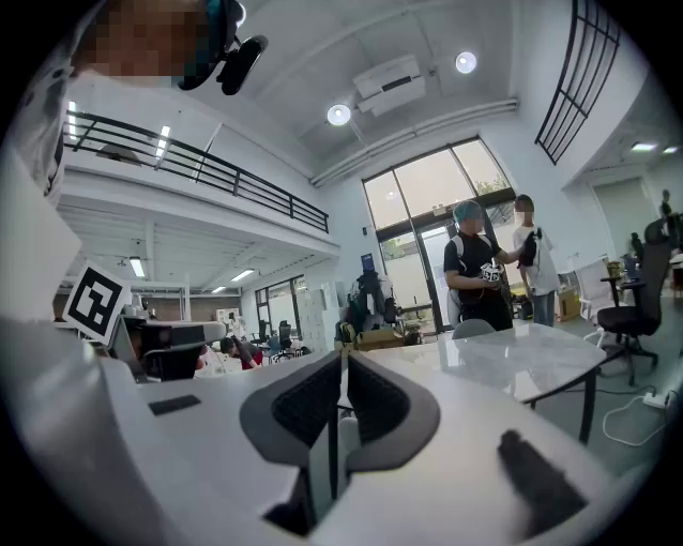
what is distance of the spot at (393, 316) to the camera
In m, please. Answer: 3.32
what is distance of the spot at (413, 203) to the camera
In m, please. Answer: 3.87
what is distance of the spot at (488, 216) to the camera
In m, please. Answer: 2.91
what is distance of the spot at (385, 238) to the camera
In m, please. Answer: 4.18
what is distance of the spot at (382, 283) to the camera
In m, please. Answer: 3.62
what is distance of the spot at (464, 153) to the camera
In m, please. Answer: 3.16
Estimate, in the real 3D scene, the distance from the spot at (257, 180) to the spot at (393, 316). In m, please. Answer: 4.09
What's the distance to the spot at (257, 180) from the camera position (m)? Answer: 2.89
